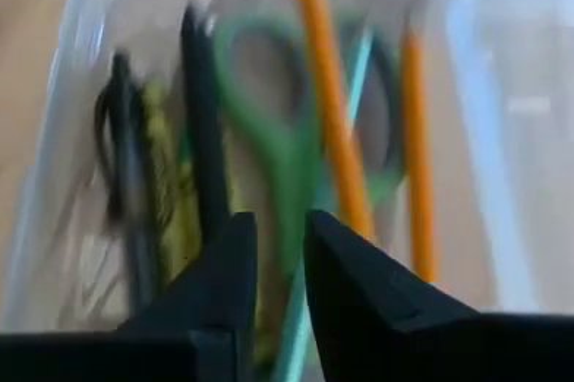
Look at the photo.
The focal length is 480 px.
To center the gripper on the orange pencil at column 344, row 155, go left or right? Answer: Right, judging by the image.
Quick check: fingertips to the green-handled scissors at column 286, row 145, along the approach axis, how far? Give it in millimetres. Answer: That'd be 50 millimetres.
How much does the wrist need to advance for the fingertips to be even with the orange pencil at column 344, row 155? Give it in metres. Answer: That'd be 0.047 metres.
